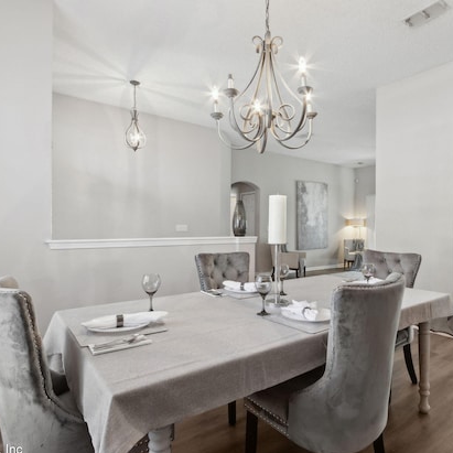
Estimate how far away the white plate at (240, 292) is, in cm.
208.4
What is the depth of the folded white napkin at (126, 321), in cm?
143.1
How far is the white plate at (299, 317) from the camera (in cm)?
153.1
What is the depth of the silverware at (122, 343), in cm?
124.0
